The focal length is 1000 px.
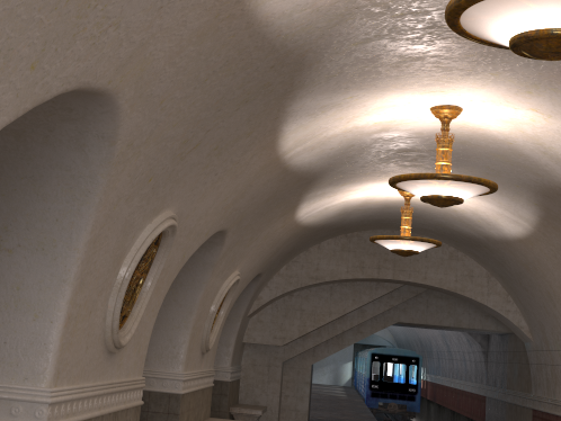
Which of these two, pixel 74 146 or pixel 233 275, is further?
pixel 233 275

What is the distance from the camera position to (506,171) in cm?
1180

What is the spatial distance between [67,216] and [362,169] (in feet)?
21.9

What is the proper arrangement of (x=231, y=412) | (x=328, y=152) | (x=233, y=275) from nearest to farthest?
1. (x=328, y=152)
2. (x=233, y=275)
3. (x=231, y=412)

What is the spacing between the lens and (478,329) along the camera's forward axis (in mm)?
21225

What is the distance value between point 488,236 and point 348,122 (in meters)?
7.07

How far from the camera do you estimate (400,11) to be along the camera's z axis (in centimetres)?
677

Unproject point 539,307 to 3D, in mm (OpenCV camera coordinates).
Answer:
(4284, 1604, 17102)

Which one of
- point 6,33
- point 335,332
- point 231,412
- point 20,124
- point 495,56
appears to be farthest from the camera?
point 335,332

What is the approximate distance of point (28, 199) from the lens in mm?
6279

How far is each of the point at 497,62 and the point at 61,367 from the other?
412 centimetres

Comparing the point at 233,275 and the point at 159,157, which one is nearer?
the point at 159,157

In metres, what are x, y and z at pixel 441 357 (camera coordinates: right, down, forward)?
(5.42, 4.97, 34.83)

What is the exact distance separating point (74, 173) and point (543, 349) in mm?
13489

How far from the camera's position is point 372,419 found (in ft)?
91.5

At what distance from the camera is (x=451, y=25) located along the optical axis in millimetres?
4906

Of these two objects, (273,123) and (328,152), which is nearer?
(273,123)

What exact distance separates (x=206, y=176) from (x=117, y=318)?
4.87 ft

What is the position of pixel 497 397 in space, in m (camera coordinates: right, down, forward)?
(4.86, 4.20, 23.22)

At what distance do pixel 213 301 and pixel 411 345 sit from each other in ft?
108

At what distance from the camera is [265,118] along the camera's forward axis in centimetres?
818

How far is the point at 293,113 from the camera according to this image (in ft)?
28.0

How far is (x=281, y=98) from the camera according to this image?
25.8 ft
